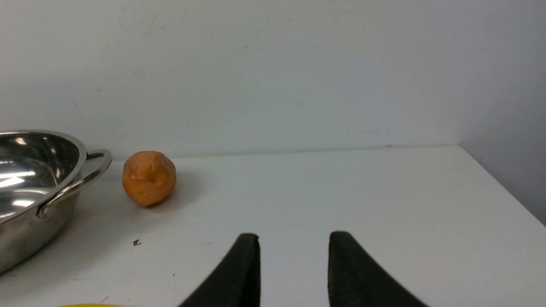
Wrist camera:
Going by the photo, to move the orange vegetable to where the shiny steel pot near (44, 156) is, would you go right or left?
left
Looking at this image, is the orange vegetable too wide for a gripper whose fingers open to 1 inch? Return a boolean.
true
